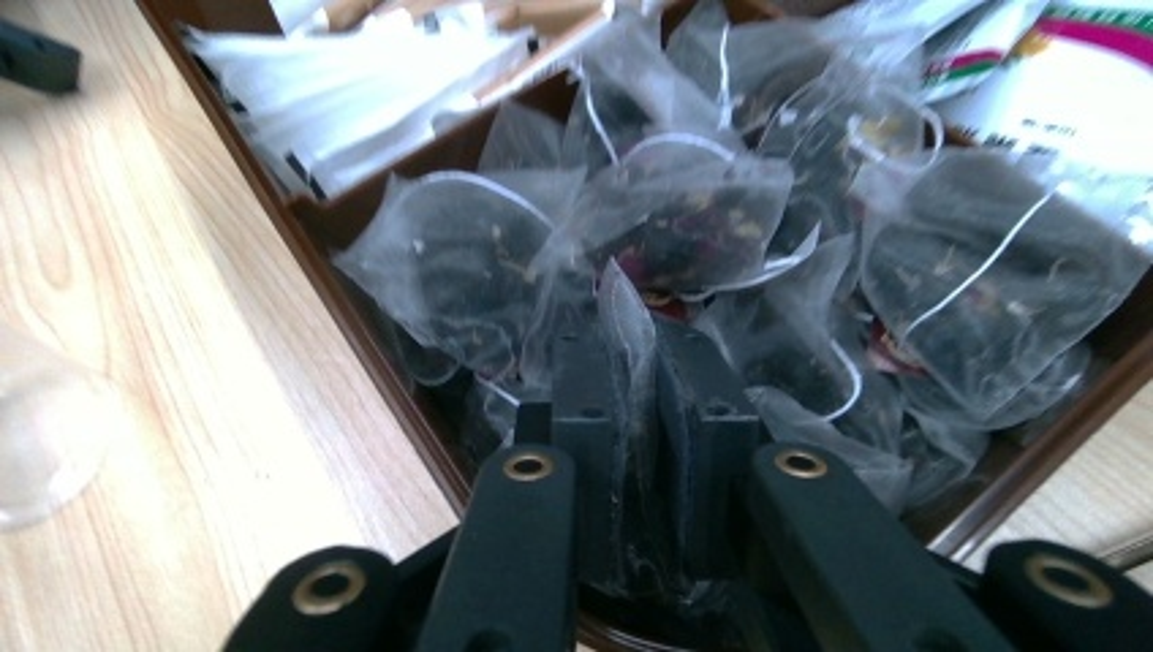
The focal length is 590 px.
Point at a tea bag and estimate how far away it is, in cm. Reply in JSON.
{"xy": [999, 273], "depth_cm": 11.1}
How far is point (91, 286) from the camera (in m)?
0.191
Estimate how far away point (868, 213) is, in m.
0.117
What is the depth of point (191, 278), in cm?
18.9
